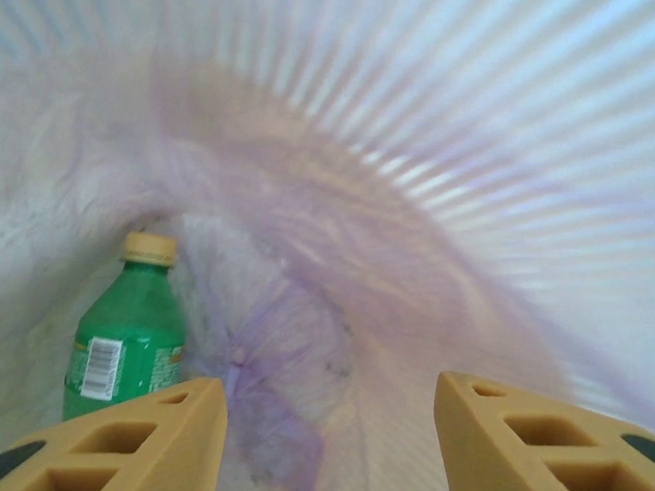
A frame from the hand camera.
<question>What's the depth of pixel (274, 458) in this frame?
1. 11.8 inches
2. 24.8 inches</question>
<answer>1.</answer>
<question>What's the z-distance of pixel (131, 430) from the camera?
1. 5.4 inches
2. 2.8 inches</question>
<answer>2.</answer>
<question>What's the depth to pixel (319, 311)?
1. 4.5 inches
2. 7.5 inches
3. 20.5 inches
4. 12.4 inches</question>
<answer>4.</answer>
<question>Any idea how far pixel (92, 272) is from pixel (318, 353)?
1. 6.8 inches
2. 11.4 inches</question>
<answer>1.</answer>
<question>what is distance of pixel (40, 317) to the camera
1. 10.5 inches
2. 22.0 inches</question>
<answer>1.</answer>
